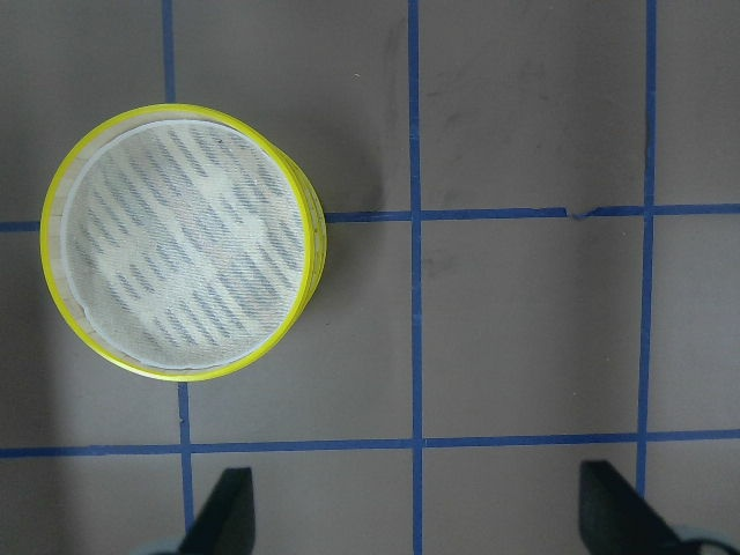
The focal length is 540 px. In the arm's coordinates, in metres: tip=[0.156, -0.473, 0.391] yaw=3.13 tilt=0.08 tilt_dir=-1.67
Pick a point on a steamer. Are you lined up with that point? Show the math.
Steamer: at (179, 243)
Where the gripper would land: (383, 320)
Error right in the image ≈ -0.175 m
Error up in the image ≈ 0.082 m
Image right, in the arm's axes = (cos(yaw), sin(yaw)) = (cos(3.13), sin(3.13)) = (-1.000, 0.012)
Image up, in the arm's axes = (-sin(yaw), cos(yaw)) = (-0.012, -1.000)
Move = error right × image right + error up × image up = -0.175 × (-1.000, 0.012) + 0.082 × (-0.012, -1.000) = (0.174, -0.084) m
New position = tip + move = (0.156, -0.473) + (0.174, -0.084) = (0.330, -0.557) m
Length of the move = √(0.174² + (-0.084)²) = 0.193 m
Lined up (within 0.02 m)? 0.193 ≥ 0.02, so no
